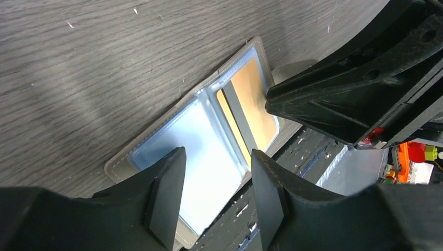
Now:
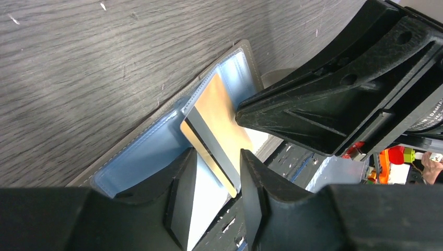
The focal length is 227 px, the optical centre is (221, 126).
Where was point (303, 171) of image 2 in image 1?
[315, 163]
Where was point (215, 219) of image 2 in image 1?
[229, 203]
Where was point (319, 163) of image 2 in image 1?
[332, 157]
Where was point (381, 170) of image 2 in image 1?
[400, 168]
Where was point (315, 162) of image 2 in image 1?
[327, 155]
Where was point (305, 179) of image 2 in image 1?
[317, 172]
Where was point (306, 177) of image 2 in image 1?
[319, 170]
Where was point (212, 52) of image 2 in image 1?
[227, 48]
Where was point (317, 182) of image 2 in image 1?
[330, 175]
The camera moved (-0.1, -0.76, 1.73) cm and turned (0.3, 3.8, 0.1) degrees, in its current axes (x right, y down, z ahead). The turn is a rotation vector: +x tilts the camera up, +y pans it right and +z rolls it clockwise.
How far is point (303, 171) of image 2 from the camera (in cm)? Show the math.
Same point in image 1: (315, 163)
Lens distortion: small
Corrected for the turn = (315, 163) rotated by (-0.3, -3.8, -0.1) degrees = (298, 163)
Disparity in y = 163 - 171 = -8 px, too small to triangulate
Depth by eye ~ 32.4 cm
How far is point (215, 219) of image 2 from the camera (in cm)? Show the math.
Same point in image 1: (229, 203)
Lens distortion: small
Corrected for the turn = (229, 203) rotated by (-0.3, -3.8, -0.1) degrees = (214, 204)
Disparity in y = 204 - 219 = -15 px
Pixels from centre = 204 - 126 = 78 px
Depth = (focal length * move down - pixels from centre * move ahead) / disparity = (227 * (-0.76) - 78 * 1.73) / (-15) = (-172.52 - 134.94) / (-15) = -307.46 / (-15) = 20.5 cm
